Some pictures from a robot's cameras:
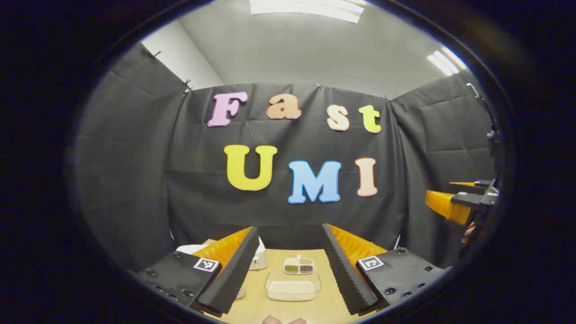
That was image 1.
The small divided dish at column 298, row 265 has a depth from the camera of 60 cm.
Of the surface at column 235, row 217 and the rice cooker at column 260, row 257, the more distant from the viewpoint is the surface at column 235, row 217.
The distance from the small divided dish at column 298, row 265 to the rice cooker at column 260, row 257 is 23 cm.
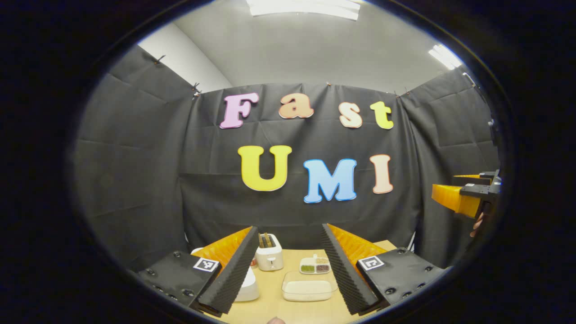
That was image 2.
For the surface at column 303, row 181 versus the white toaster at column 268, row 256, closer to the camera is the white toaster at column 268, row 256.
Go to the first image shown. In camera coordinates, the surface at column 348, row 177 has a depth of 94 cm.
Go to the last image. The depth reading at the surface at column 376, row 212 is 78 cm.
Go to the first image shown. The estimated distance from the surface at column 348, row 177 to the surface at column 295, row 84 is 94 cm.
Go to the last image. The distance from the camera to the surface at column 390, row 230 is 67 cm.
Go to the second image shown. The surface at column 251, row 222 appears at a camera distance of 90 cm.
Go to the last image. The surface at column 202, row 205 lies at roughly 90 cm from the camera.
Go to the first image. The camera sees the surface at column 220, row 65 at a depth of 194 cm.
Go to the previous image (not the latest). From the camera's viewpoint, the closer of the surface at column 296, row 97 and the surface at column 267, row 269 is the surface at column 267, row 269.
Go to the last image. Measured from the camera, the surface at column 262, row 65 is 213 cm away.
